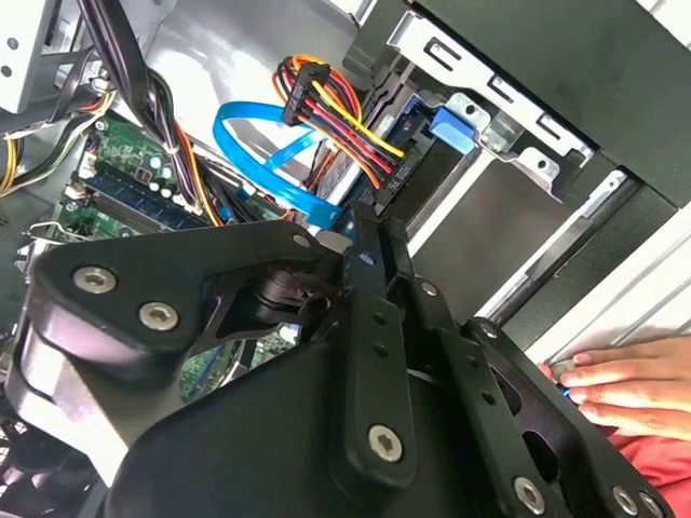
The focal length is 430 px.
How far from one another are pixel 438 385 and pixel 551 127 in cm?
10.4

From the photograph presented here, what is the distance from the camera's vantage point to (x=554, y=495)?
2.63 inches

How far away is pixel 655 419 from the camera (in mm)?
357

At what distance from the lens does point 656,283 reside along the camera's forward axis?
0.374 m

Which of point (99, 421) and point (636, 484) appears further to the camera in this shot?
point (636, 484)

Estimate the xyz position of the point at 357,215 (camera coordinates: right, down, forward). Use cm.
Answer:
(0.5, -1.4, 14.3)

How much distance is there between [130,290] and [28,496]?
33.9cm

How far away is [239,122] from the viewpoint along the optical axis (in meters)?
0.312

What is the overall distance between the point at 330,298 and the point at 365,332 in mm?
32

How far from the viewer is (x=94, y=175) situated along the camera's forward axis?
0.294m

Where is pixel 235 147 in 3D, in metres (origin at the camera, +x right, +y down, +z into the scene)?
(-0.041, -0.042, 0.162)

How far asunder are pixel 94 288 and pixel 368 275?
0.063 metres

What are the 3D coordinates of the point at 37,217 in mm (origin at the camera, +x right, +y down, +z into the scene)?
(-230, -30, 318)

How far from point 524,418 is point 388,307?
43 mm

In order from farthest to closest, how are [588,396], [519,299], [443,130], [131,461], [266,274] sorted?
1. [588,396]
2. [519,299]
3. [443,130]
4. [266,274]
5. [131,461]

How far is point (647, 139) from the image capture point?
142 millimetres

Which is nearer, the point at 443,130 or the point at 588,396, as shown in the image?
the point at 443,130

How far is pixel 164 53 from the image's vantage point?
29.0cm

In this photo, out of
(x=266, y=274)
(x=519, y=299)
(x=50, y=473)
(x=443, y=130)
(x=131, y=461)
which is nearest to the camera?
(x=131, y=461)

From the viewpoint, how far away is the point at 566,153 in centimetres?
15.0

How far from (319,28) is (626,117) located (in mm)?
209

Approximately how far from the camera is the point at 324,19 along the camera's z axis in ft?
0.919

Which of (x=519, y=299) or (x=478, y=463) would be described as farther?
(x=519, y=299)
